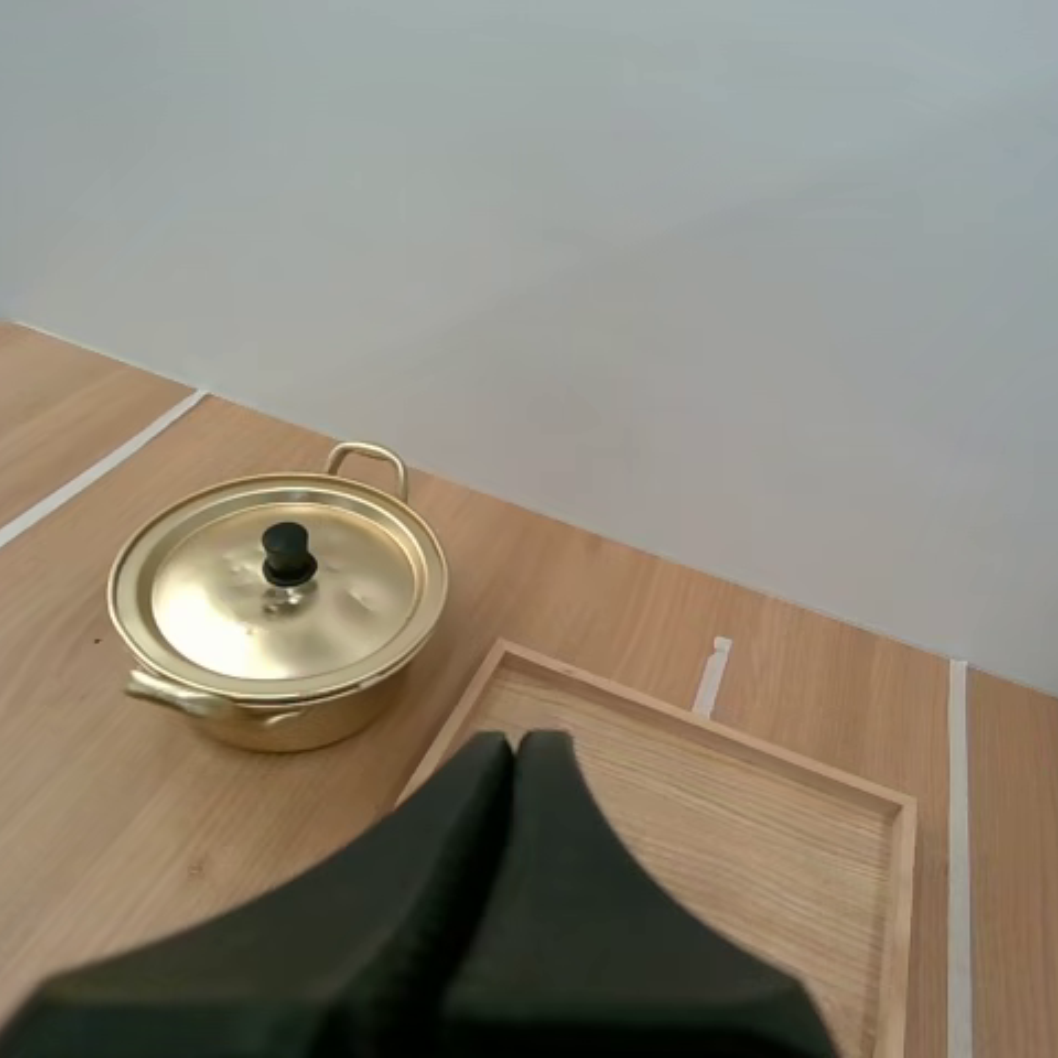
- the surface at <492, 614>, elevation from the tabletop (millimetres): 0
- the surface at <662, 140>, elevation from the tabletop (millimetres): 278
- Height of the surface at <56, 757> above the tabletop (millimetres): 0
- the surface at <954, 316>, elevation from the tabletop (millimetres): 234
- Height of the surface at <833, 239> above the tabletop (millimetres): 254
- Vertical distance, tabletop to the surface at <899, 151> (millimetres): 305
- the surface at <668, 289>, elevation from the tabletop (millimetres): 199
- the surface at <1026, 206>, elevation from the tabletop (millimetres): 298
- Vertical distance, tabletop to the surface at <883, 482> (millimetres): 120
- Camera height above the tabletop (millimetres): 410
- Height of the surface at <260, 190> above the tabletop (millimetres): 180
